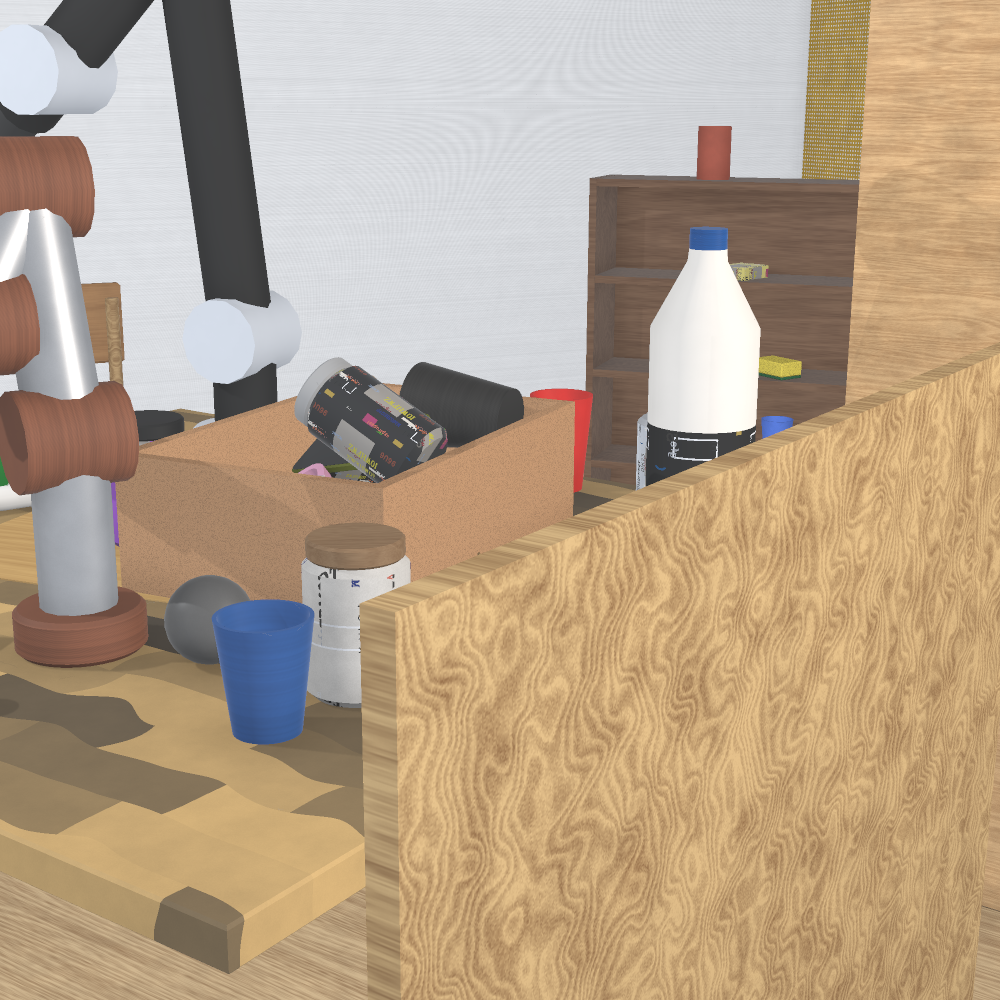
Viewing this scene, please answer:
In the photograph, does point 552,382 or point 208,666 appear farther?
point 552,382

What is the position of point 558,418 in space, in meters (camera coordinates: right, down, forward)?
(0.056, -0.079, 1.466)

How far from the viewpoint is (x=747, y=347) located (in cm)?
119.3

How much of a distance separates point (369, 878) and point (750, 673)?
14.21 inches

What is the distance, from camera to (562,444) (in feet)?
4.864

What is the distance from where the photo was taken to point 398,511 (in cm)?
119.4

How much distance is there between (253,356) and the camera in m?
1.709

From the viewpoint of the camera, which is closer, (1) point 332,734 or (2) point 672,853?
(2) point 672,853

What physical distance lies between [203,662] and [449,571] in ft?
1.531

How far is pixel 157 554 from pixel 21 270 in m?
0.281

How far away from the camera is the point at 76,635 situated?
3.685 ft

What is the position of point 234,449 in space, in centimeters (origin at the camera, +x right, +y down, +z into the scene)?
(-24.7, -4.7, 141.4)

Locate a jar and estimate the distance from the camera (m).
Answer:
(367, 421), 1.279 m

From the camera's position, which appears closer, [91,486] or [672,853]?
[672,853]

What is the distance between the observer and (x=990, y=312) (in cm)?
219.9

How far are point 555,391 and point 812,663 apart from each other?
0.656 meters

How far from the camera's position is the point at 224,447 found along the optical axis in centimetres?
139.9

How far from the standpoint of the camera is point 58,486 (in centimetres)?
111.5
